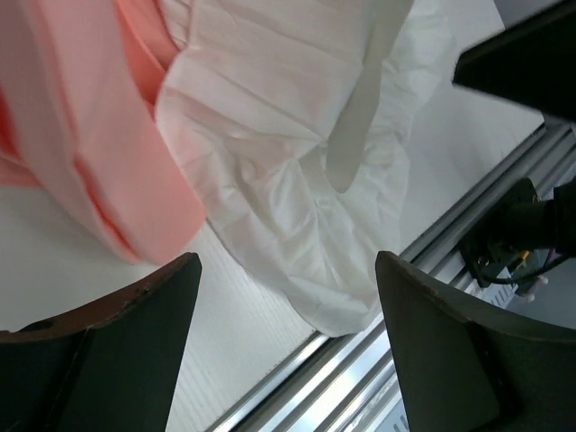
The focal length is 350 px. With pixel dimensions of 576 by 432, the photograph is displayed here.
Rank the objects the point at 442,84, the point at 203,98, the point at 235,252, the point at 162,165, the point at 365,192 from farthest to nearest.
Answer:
1. the point at 442,84
2. the point at 365,192
3. the point at 235,252
4. the point at 203,98
5. the point at 162,165

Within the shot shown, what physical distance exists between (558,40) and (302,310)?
25.4 centimetres

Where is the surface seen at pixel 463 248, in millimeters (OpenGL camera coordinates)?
(212, -36, -429)

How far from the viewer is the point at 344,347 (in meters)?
0.33

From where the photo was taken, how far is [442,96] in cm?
45.6

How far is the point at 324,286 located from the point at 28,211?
0.24 metres

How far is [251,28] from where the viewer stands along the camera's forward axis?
9.28 inches

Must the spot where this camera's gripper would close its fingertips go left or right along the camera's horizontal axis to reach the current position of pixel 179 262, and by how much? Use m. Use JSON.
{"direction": "left", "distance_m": 0.040}

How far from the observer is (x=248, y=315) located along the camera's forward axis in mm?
289

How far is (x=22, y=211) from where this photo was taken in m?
0.22

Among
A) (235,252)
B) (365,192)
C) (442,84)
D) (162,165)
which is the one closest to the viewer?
(162,165)

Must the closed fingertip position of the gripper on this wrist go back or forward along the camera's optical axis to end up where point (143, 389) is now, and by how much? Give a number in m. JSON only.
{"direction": "back", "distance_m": 0.058}

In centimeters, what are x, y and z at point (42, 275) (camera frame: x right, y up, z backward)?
(-16.5, -3.7, -22.4)

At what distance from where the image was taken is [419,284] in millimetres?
102

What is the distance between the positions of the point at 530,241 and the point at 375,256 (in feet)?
0.72

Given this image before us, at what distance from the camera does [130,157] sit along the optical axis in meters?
0.17

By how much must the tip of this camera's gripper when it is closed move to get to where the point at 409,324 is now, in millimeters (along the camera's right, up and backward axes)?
(38, -15, 43)

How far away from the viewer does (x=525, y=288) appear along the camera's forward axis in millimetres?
486

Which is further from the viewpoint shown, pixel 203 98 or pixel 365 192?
pixel 365 192

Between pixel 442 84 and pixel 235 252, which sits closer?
pixel 235 252

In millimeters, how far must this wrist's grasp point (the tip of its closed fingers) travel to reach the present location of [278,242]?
153

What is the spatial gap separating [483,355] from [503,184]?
51.7 cm

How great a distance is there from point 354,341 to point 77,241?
0.26 m

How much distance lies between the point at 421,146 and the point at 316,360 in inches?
10.99

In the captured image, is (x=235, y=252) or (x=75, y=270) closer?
(x=75, y=270)

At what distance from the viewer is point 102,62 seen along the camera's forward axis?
0.13m

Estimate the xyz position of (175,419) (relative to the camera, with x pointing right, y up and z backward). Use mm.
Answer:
(-87, -146, -250)
